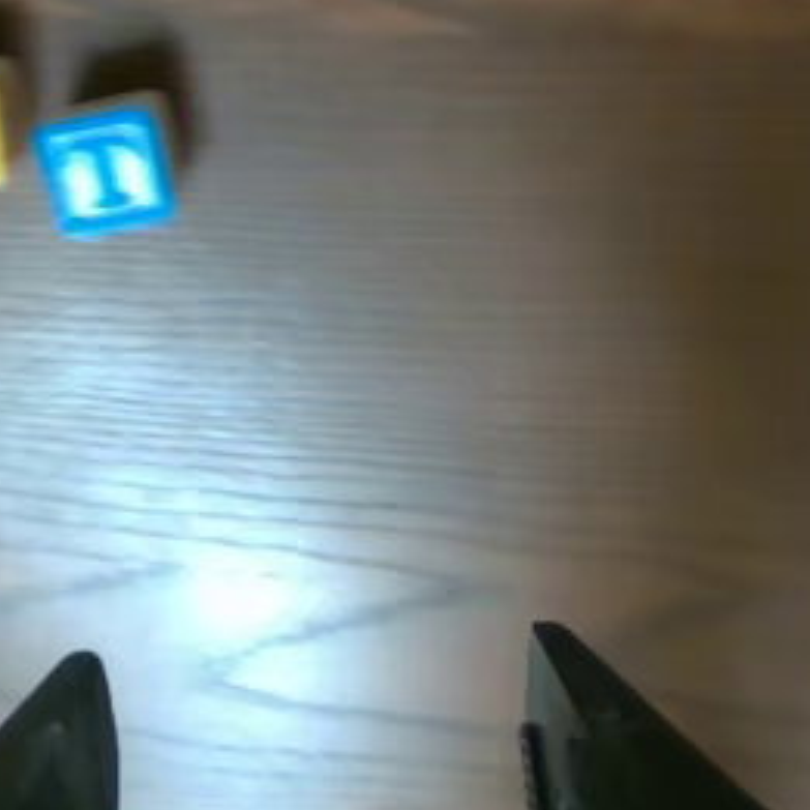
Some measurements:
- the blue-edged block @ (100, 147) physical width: 33 mm
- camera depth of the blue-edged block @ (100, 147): 259 mm
